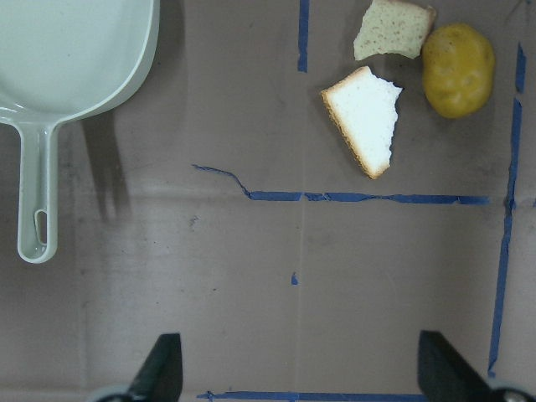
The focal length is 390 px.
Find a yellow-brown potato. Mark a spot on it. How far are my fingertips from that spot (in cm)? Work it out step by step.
Where the fingertips would meet: at (298, 341), depth ≈ 16.0 cm
Yellow-brown potato: at (458, 70), depth ≈ 37.7 cm
Forward = object depth - fingertip depth = 37.7 - 16.0 = 21.7 cm
Right of the fingertips ≈ 17.1 cm
Down from the fingertips ≈ -18.4 cm
Straight-line distance = sqrt(forward^2 + right^2 + down^2) = sqrt(21.7^2 + 17.1^2 + (-18.4)^2) = 33.2 cm
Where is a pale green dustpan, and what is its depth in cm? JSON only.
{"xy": [66, 49], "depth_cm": 41.2}
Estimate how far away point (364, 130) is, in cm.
41.1
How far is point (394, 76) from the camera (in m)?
0.420
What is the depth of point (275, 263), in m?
0.446
